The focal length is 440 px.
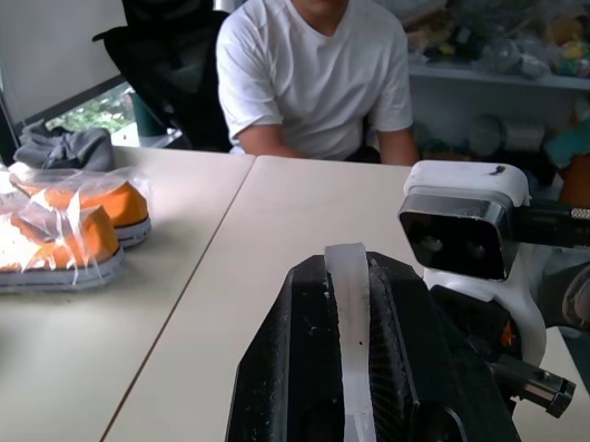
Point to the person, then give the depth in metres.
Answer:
(313, 68), 0.967 metres

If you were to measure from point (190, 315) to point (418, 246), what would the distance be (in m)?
0.299

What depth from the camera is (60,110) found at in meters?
1.113

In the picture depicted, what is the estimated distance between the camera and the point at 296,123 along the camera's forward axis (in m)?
1.020

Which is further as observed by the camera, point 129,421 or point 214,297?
point 214,297

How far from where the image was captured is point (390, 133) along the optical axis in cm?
112.5

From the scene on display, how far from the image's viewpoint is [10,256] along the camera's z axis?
0.437 meters

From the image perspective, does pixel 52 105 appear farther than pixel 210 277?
Yes

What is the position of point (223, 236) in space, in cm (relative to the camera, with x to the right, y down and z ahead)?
(-8.9, 2.0, 54.5)

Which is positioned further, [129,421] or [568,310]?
[129,421]

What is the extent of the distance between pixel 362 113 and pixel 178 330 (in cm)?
79.5

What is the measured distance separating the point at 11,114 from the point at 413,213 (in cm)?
105.6

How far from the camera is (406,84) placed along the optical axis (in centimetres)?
107.7

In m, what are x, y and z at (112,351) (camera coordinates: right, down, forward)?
(-0.163, 0.117, 0.390)

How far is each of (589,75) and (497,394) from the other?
68.67 inches

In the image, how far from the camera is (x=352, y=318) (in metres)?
0.089

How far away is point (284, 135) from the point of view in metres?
1.033

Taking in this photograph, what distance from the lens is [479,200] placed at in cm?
16.1
